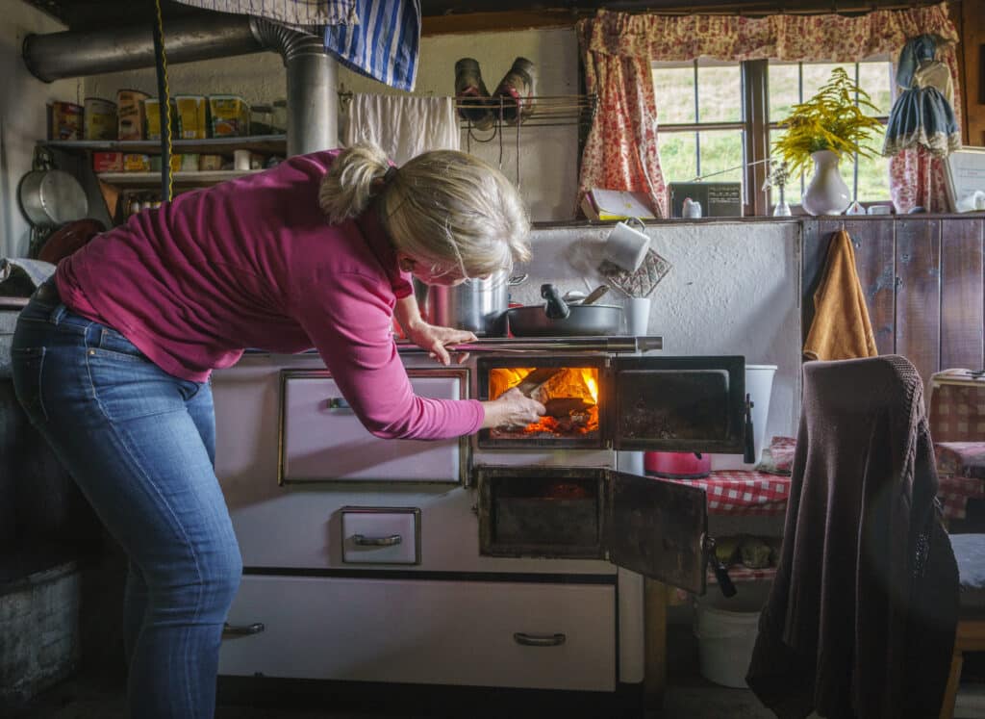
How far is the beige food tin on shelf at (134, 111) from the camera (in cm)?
306.6
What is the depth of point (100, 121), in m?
3.133
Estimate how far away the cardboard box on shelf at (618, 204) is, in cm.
278.1
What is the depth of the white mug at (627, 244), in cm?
259.6
